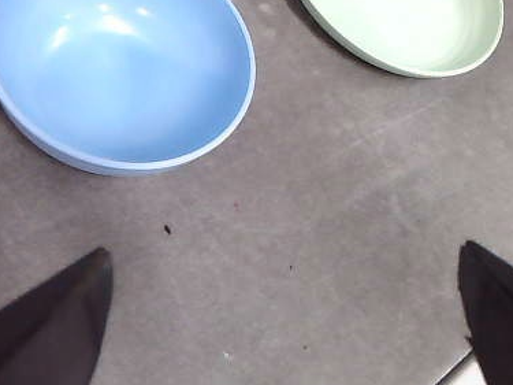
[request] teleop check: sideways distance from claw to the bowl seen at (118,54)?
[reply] Left: 0.099 m
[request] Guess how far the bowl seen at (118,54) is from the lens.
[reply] About 0.360 m
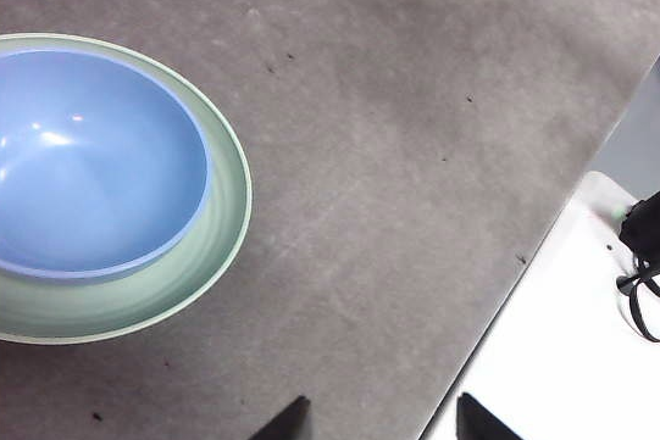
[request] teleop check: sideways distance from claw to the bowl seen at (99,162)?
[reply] Left: 0.163 m
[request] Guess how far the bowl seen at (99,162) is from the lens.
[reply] About 0.315 m
